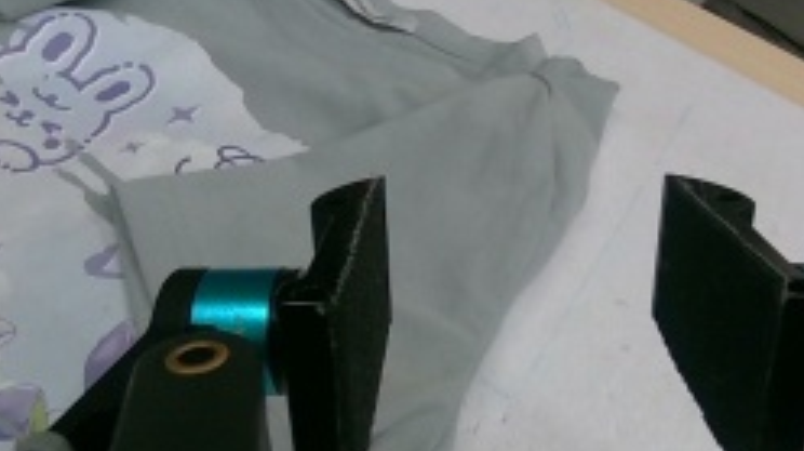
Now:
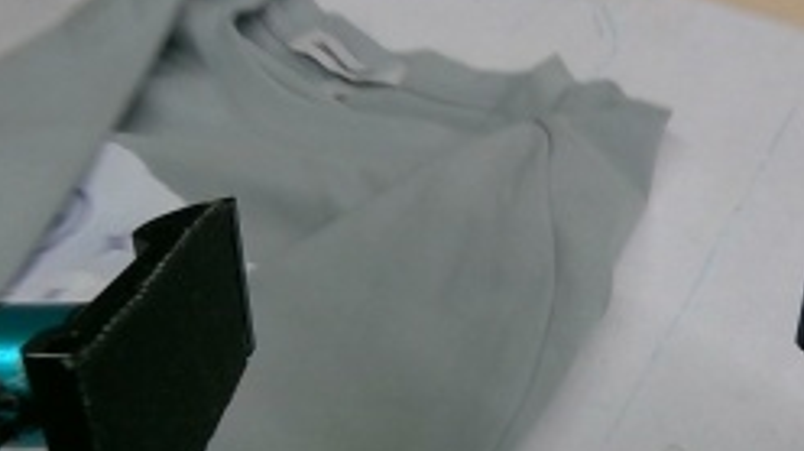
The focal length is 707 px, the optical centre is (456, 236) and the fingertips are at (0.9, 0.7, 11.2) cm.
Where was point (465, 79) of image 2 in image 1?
[461, 39]
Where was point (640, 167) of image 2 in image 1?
[599, 121]
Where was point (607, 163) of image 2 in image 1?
[577, 115]
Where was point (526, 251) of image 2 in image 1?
[535, 159]
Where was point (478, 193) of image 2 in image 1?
[500, 115]
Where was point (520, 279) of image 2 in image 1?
[531, 177]
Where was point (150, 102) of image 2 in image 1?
[197, 3]
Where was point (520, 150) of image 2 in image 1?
[527, 92]
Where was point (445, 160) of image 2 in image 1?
[467, 92]
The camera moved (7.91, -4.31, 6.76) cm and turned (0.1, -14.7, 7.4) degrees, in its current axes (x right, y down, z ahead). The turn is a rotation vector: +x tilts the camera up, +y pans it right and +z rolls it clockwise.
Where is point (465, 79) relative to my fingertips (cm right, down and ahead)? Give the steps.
In image 1: (461, 39)
Lens distortion: small
Corrected for the turn = (461, 39) rotated by (-0.1, 14.7, -7.4) degrees = (620, 23)
Parallax in x = 620 - 465 = 155 px
Pixels from centre = 620 - 456 = 164 px
Depth = (focal length × move right - pixels from centre × move ahead) / parallax = (707 × 7.91 - 164 × 6.76) / 155 = (5592.37 - 1108.64) / 155 = 4483.73 / 155 = 28.9 cm
Right of the camera = (x - centre x) × depth / focal length = (465 - 456) × 28.9 / 707 = 0.4 cm
Down from the camera = (y - centre y) × depth / focal length = (79 - 236) × 28.9 / 707 = -6.4 cm
Offset = (right, down, depth) - fingertips = (0.4, -6.4, 28.9) - (0.9, 0.7, 11.2) = (-0.5, -7.1, 17.7) cm
Would closing now pinch that exact spot? no
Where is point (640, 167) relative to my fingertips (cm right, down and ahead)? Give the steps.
In image 1: (599, 121)
Lens distortion: small
Corrected for the turn = (599, 121) rotated by (-0.1, 14.7, -7.4) degrees = (784, 81)
Parallax in x = 784 - 640 = 144 px
Pixels from centre = 784 - 456 = 328 px
Depth = (focal length × move right - pixels from centre × move ahead) / parallax = (707 × 7.91 - 328 × 6.76) / 144 = (5592.37 - 2217.28) / 144 = 3375.09 / 144 = 23.4 cm
Right of the camera = (x - centre x) × depth / focal length = (640 - 456) × 23.4 / 707 = 6.1 cm
Down from the camera = (y - centre y) × depth / focal length = (167 - 236) × 23.4 / 707 = -2.3 cm
Offset = (right, down, depth) - fingertips = (6.1, -2.3, 23.4) - (0.9, 0.7, 11.2) = (5.2, -3.0, 12.2) cm
Would closing now pinch that exact spot? no
